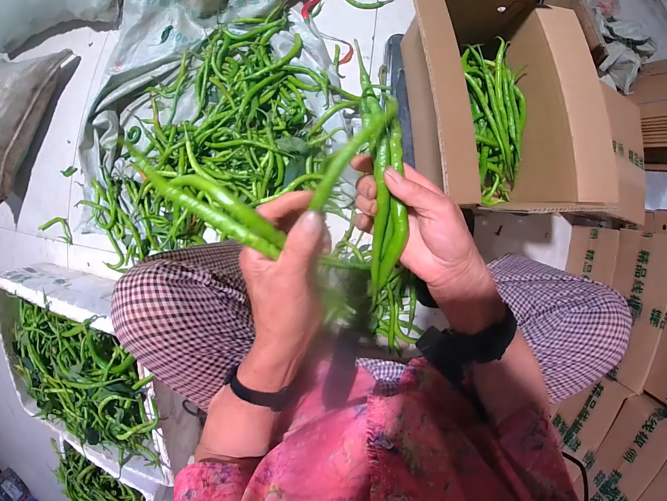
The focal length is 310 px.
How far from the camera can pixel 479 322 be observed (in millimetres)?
268

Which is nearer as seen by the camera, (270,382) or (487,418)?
(270,382)

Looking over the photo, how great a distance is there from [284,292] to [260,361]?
0.077 meters

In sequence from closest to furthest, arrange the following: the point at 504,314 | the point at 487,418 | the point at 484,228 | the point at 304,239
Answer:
the point at 304,239 → the point at 504,314 → the point at 487,418 → the point at 484,228

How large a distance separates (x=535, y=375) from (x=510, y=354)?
49 mm

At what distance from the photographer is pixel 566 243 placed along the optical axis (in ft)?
2.284

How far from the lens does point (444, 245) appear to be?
9.88 inches

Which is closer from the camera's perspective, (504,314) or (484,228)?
(504,314)

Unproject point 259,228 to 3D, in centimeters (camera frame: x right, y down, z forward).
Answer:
(-5.9, -1.7, 23.8)

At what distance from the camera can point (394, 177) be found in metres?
0.249

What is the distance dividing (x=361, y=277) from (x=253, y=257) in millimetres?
464

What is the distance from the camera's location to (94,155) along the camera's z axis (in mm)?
578

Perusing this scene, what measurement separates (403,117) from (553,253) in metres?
0.570

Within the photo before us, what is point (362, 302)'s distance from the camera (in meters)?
0.699

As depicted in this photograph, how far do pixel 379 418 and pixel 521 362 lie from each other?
15.7 centimetres

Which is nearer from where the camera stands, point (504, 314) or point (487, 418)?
point (504, 314)

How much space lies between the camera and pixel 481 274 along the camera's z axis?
26.0 cm

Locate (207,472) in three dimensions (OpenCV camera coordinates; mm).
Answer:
(-129, 232, 237)

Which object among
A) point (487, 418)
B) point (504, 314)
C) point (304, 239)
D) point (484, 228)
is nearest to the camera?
point (304, 239)

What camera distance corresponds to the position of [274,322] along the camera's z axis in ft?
0.793

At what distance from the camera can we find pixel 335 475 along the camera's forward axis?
20.9cm

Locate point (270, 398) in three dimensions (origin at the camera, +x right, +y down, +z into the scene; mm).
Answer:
(-63, 150, 279)

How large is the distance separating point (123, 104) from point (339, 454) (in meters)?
0.859
